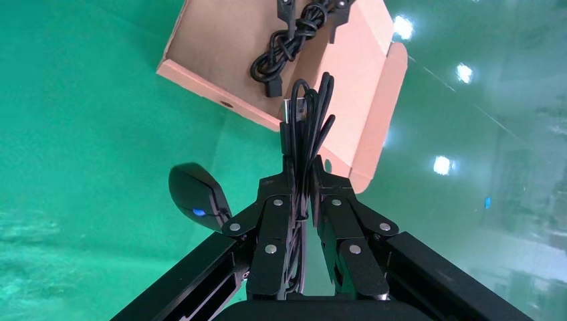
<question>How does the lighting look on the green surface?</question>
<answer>Bright, with shiny white reflections</answer>
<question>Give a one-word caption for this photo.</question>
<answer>Packing</answer>
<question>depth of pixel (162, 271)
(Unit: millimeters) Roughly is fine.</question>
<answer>359 mm</answer>
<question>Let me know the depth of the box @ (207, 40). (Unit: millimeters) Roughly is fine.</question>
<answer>366 mm</answer>
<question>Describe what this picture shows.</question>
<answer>A black gripper holds a bundled black cable above a green surface, near an open cardboard box with another cable in it and a black computer mouse.</answer>
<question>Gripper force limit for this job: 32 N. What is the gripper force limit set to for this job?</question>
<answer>The gripper force limit is 32 N.</answer>
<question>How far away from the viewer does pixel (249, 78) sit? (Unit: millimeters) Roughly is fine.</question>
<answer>400 mm</answer>
